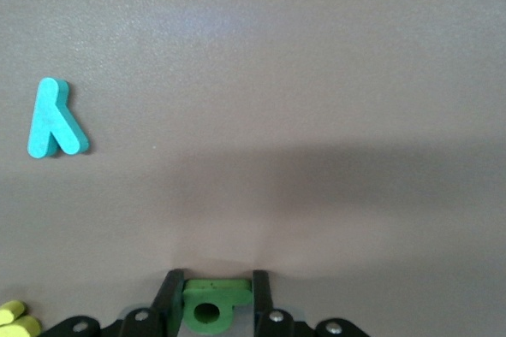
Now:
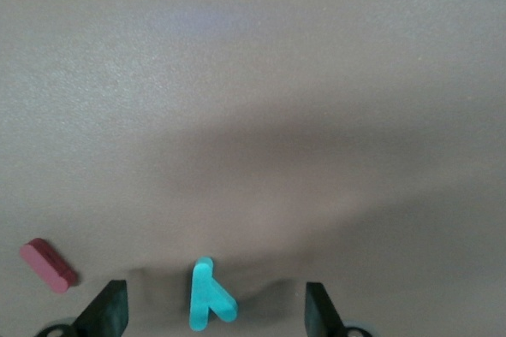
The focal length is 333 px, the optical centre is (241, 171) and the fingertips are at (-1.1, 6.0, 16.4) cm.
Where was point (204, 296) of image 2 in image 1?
[46, 116]
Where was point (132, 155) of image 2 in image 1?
out of view
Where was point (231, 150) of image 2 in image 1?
out of view
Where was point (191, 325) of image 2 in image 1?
[29, 148]
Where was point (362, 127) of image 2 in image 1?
out of view
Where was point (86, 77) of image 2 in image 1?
out of view
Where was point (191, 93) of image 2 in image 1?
out of view
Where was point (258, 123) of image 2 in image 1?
out of view
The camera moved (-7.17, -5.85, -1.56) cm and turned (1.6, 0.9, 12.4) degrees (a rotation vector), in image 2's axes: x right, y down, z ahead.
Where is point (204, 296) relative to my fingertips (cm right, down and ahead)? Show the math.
In image 1: (46, 116)
Lens distortion: small
With the camera's turn undone = (46, 116) rotated by (-1.6, -0.9, -12.4) degrees = (33, 169)
Shift in x = 33 - 204 = -171 px
Pixels from centre = 33 - 241 = -208 px
Depth = (focal length * move right - pixels from centre * move ahead) / shift = (333 * (-7.17) - (-208) * (-1.56)) / (-171) = (-2387.61 - 324.48) / (-171) = -2712.09 / (-171) = 15.9 cm
Right of the camera = (x - centre x) * depth / focal length = (204 - 241) * 15.9 / 333 = -1.8 cm
Down from the camera = (y - centre y) * depth / focal length = (296 - 171) * 15.9 / 333 = 6.0 cm
From the fingertips = (right, down, depth) - fingertips = (-1.8, 6.0, 15.9) - (-1.1, 6.0, 16.4) = (-0.7, 0.0, -0.5) cm
Would the fingertips close on that exact spot? yes
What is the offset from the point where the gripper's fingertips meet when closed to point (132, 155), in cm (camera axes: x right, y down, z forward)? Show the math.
In image 1: out of view, so can't triangulate
Estimated depth ≈ 15.0 cm
Right of the camera = (x - centre x) * depth / focal length = (132 - 241) * 15.0 / 333 = -4.9 cm
Down from the camera = (y - centre y) * depth / focal length = (155 - 171) * 15.0 / 333 = -0.7 cm
From the fingertips = (right, down, depth) - fingertips = (-4.9, -0.7, 15.0) - (-1.1, 6.0, 16.4) = (-3.8, -6.7, -1.4) cm
Would the fingertips close on that exact spot? no
